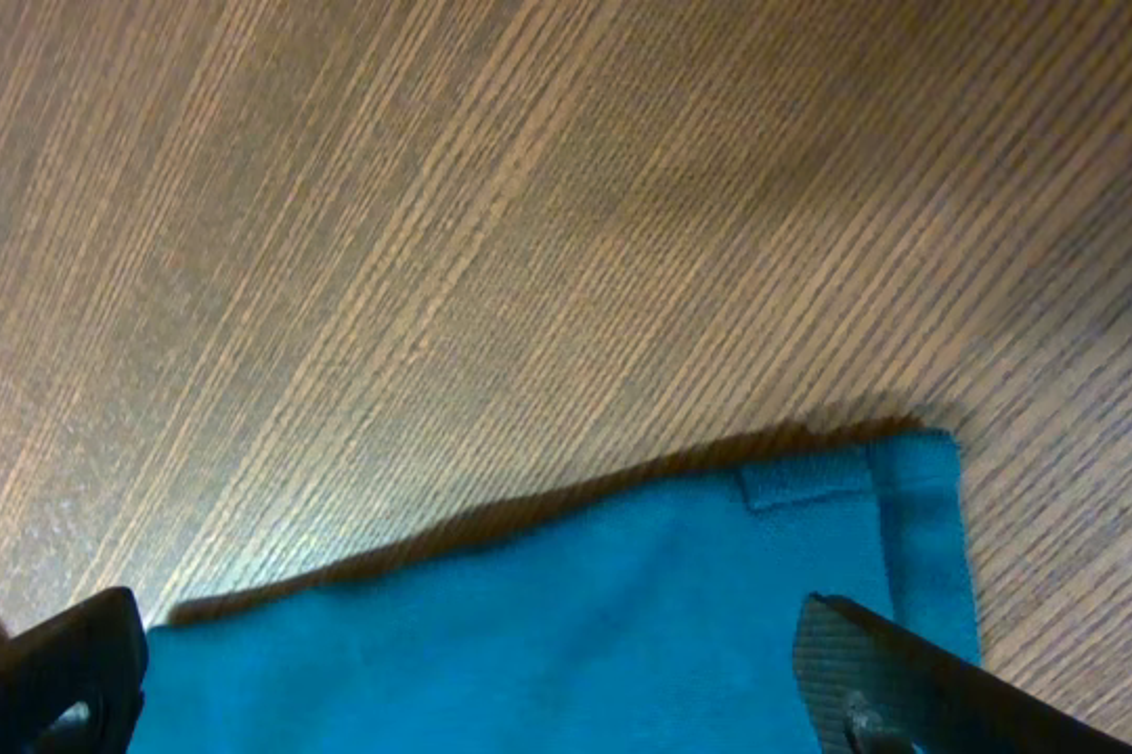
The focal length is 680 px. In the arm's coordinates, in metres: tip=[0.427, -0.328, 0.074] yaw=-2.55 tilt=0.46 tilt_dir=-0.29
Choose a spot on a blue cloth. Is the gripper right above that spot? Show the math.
Blue cloth: pixel (590, 637)
Where the gripper would land: (581, 489)
Error right in the image ≈ 0.003 m
Error up in the image ≈ -0.039 m
Image right, in the arm's axes = (cos(yaw), sin(yaw)) = (cos(-2.55), sin(-2.55)) = (-0.830, -0.558)
Image up, in the arm's axes = (-sin(yaw), cos(yaw)) = (0.558, -0.830)
Move = error right · image right + error up · image up = 0.003 · (-0.830, -0.558) + (-0.039) · (0.558, -0.830) = (-0.024, 0.031) m
New position = tip + move = (0.427, -0.328) + (-0.024, 0.031) = (0.403, -0.297) m
Length of the move = √((-0.024)² + 0.031²) = 0.039 m
Lined up (within 0.02 m)? 0.039 ≥ 0.02, so no
